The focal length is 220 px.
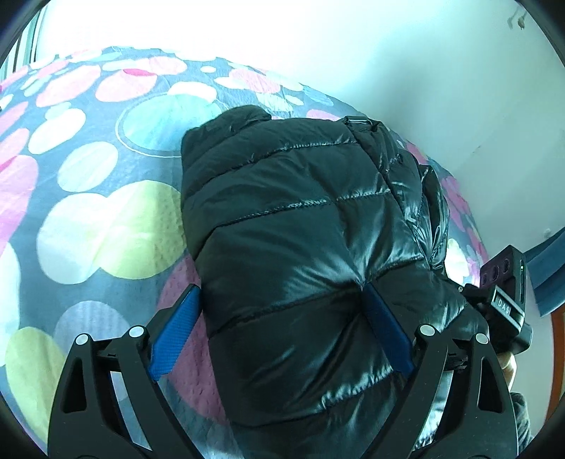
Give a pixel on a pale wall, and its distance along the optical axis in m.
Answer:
(441, 88), 0.492 m

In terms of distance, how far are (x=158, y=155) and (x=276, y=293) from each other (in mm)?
207

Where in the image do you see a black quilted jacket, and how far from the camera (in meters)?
[304,226], 0.109 meters

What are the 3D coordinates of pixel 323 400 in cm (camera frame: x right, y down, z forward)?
(1.7, 7.4, 7.0)

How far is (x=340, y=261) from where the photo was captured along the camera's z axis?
0.10m

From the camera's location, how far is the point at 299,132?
0.465 ft

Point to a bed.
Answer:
[88, 184]

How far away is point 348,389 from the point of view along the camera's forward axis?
7.5 cm

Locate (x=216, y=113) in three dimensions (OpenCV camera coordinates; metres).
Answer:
(-0.098, -0.171, 0.284)

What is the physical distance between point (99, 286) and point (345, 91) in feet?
2.33

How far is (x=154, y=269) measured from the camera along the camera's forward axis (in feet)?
0.48

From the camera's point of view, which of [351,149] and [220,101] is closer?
[351,149]

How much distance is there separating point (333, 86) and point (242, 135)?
0.56m

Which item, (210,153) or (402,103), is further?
(402,103)

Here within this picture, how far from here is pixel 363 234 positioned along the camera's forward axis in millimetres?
115

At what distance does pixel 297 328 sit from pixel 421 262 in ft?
0.31

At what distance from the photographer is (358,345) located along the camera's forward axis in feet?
0.29

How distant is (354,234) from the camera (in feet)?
0.37

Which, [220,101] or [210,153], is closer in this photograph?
[210,153]

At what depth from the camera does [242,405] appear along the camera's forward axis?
0.07 metres
